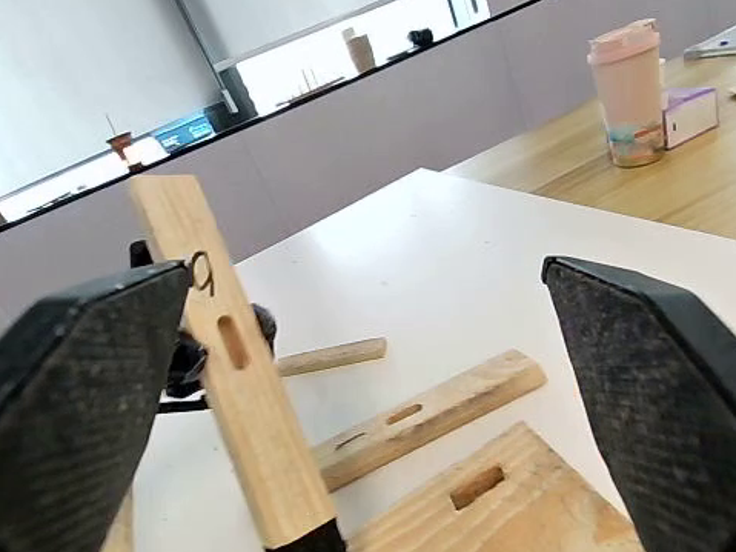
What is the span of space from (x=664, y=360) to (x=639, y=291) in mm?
11

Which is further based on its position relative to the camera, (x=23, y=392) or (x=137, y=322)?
(x=137, y=322)

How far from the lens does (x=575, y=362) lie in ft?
0.304

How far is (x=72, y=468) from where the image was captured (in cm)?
6.5

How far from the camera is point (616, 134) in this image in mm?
650

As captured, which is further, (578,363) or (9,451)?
(578,363)

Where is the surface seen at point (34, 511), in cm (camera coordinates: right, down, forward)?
(-4.2, 2.9, 5.8)

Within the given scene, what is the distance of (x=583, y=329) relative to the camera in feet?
0.286

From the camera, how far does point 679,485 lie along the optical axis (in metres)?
0.064

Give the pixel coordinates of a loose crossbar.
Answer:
(329, 359)

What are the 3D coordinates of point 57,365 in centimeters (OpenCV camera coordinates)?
(-4.1, 1.2, 6.1)

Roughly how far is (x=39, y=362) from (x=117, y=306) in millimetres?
15

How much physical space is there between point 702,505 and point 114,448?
0.271 feet

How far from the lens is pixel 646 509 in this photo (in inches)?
2.85

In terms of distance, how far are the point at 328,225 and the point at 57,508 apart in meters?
0.881

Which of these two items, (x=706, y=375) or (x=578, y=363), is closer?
(x=706, y=375)

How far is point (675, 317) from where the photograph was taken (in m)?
0.065

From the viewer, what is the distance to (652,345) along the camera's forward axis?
0.066m
